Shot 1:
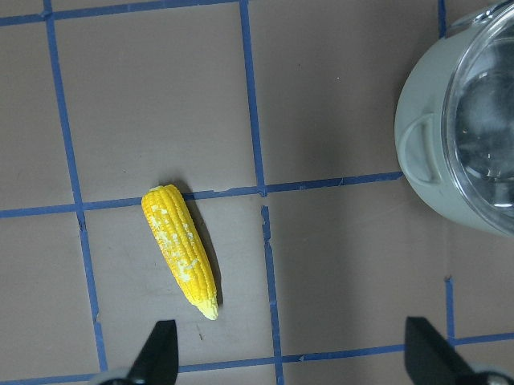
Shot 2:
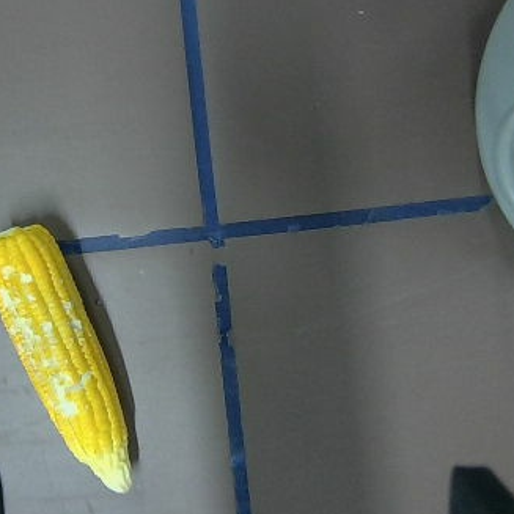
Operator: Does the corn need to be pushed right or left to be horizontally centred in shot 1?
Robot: Right.
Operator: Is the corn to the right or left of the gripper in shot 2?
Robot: Left.
